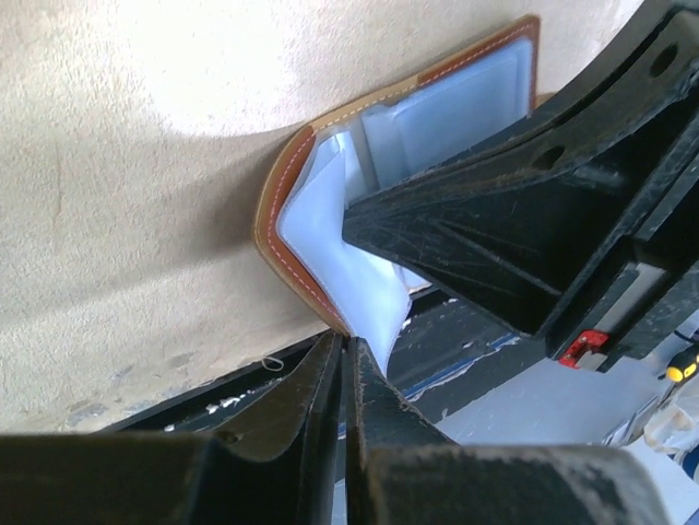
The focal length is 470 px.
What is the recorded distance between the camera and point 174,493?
0.03 m

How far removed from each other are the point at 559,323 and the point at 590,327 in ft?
0.04

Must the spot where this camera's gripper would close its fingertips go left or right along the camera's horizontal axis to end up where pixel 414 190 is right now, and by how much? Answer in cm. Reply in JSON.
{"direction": "right", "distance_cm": 2.3}

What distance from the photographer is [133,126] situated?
130 mm

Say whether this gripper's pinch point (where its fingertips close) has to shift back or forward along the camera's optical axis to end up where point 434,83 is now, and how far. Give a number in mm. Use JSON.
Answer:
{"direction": "forward", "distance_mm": 22}

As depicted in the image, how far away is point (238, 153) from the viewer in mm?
151

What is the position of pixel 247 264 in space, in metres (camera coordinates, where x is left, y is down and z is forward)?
(0.038, 0.001, 0.176)

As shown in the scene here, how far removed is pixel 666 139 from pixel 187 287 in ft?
0.49

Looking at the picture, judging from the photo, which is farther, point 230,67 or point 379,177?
point 379,177

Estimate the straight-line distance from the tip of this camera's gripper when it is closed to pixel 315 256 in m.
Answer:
0.03

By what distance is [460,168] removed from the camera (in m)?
0.15

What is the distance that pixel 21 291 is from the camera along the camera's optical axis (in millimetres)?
138

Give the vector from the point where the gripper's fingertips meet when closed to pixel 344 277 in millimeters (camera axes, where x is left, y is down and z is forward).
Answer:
(0, -20, 27)

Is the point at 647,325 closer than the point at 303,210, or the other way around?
the point at 647,325

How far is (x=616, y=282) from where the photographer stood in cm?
12.3

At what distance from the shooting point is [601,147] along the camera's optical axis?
0.11m

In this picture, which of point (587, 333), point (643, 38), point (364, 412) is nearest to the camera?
point (364, 412)

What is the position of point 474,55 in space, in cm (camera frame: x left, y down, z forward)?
(-4.7, -7.8, 17.5)

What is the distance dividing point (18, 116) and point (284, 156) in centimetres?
7.0

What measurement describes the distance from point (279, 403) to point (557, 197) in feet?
0.32

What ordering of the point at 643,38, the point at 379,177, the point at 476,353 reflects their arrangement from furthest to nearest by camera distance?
the point at 476,353 → the point at 379,177 → the point at 643,38

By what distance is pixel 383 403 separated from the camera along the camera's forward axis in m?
0.09

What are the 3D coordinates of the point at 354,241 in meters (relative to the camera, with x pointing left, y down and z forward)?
(-0.002, -0.008, 0.174)

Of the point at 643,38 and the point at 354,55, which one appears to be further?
the point at 354,55

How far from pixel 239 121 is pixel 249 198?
26 mm

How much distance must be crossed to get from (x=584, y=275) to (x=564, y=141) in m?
0.04

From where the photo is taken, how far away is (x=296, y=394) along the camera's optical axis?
0.307 feet
